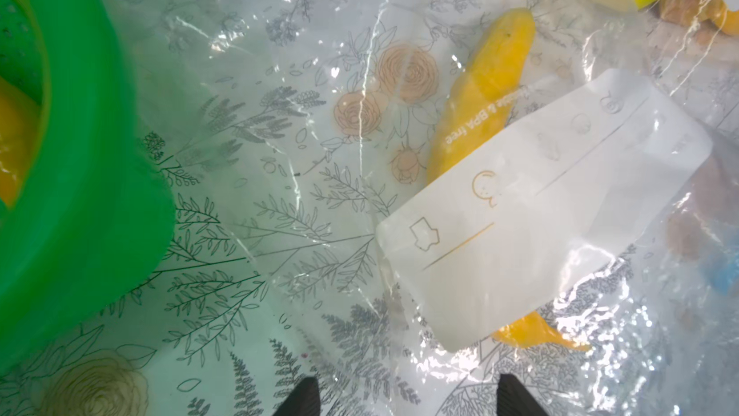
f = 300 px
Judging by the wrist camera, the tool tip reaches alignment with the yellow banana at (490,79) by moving up.
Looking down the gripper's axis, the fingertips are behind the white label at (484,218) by 3 cm.
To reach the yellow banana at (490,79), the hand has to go right.
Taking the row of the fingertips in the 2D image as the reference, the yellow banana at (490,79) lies above it.
